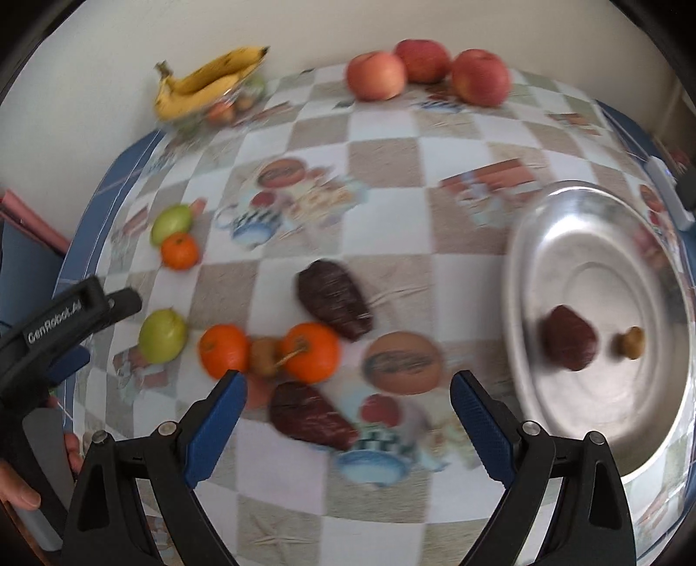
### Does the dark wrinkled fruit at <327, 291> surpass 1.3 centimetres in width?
yes

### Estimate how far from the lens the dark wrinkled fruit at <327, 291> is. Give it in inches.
5.9 inches.

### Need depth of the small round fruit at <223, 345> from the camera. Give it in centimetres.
It's about 15.1 centimetres away.

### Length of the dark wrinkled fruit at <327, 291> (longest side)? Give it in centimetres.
close to 5.1 centimetres

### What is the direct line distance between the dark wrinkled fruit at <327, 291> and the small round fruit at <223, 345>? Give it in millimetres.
Just about 73 millimetres.

